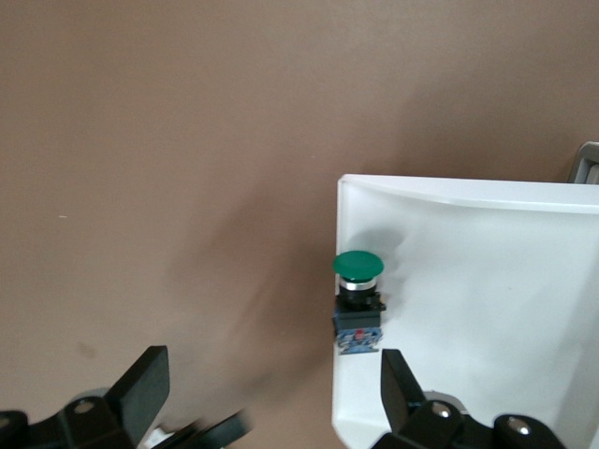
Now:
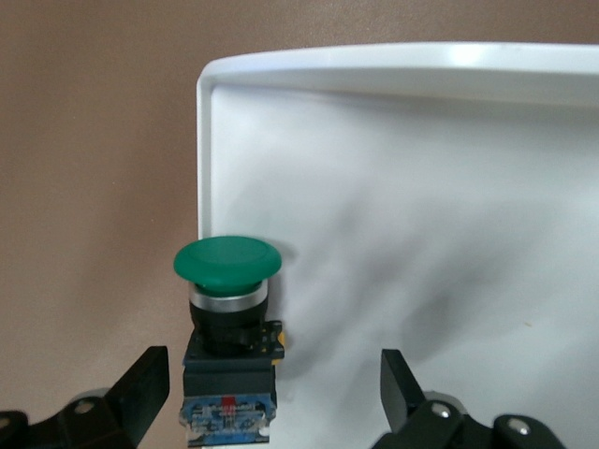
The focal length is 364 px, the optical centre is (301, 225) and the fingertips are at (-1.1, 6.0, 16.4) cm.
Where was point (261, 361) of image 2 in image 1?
[375, 312]
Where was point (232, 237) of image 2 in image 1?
[357, 251]
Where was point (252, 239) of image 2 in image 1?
[366, 253]
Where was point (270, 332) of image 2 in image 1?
[378, 297]
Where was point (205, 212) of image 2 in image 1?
[341, 237]
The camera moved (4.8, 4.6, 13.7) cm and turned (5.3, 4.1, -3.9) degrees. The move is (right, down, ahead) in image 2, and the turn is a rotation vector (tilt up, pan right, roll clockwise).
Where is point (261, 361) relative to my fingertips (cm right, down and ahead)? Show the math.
In image 1: (375, 312)
Lens distortion: small
Without the rotation = (375, 312) rotated by (-5.3, -4.1, 3.9) degrees = (343, 351)
Shift in x = 343 − 261 = 82 px
Pixels from centre = 343 − 301 = 42 px
Depth = (focal length × move right − pixels from centre × move ahead) / shift = (364 × 4.8 − 42 × 13.7) / 82 = (1747.2 − 575.4) / 82 = 1171.8 / 82 = 14.3 cm
Right of the camera = (x − centre x) × depth / focal length = (261 − 301) × 14.3 / 364 = -1.6 cm
Down from the camera = (y − centre y) × depth / focal length = (361 − 225) × 14.3 / 364 = 5.3 cm
From the fingertips = (right, down, depth) − fingertips = (-1.6, 5.3, 14.3) − (-1.1, 6.0, 16.4) = (-0.5, -0.7, -2.1) cm
Is that point where the fingertips would close? yes
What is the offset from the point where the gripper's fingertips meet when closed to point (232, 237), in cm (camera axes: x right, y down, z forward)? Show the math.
In image 1: (357, 251)
Lens distortion: small
Without the rotation = (357, 251) rotated by (-5.3, -4.1, 3.9) degrees = (328, 288)
Shift in x = 328 − 232 = 96 px
Pixels from centre = 328 − 301 = 27 px
Depth = (focal length × move right − pixels from centre × move ahead) / shift = (364 × 4.8 − 27 × 13.7) / 96 = (1747.2 − 369.9) / 96 = 1377.3 / 96 = 14.3 cm
Right of the camera = (x − centre x) × depth / focal length = (232 − 301) × 14.3 / 364 = -2.7 cm
Down from the camera = (y − centre y) × depth / focal length = (237 − 225) × 14.3 / 364 = 0.5 cm
From the fingertips = (right, down, depth) − fingertips = (-2.7, 0.5, 14.3) − (-1.1, 6.0, 16.4) = (-1.6, -5.5, -2.1) cm
Is that point where the fingertips would close? no
